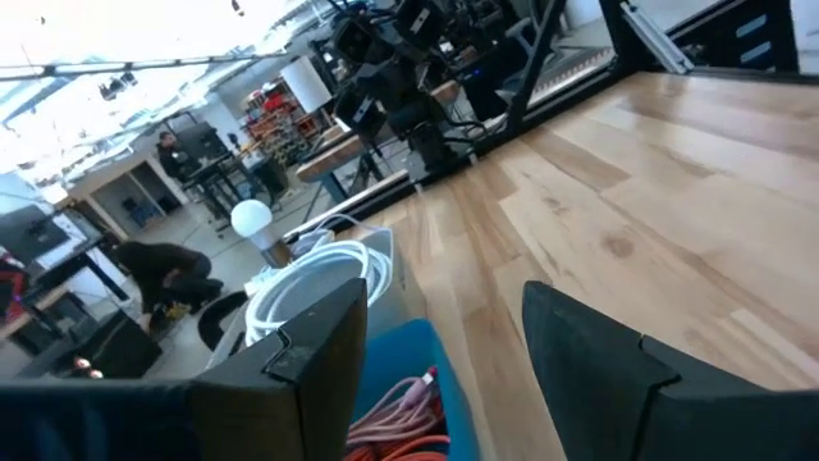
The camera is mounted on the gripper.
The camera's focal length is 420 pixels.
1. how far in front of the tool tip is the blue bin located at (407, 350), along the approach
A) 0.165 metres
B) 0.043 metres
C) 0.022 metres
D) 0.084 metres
A)
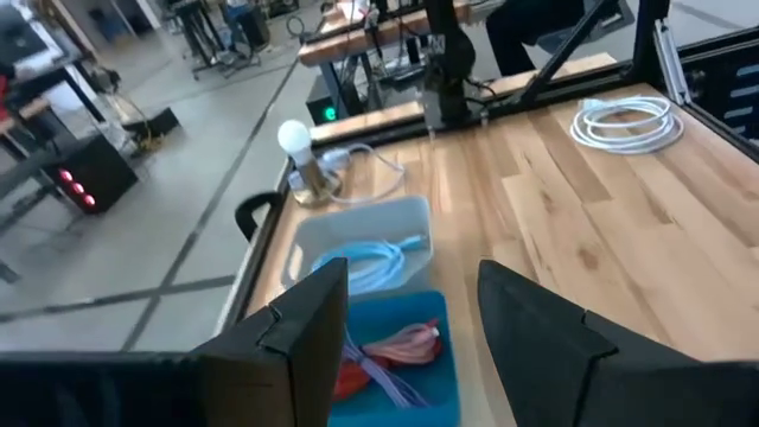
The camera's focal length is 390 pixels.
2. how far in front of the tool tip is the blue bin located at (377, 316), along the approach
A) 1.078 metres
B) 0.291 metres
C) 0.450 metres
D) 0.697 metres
B)
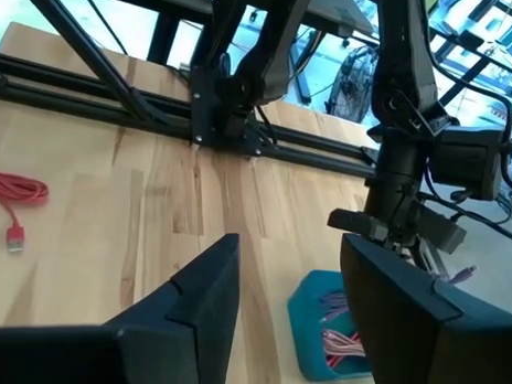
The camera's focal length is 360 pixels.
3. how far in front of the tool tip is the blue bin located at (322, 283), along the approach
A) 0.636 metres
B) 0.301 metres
B)
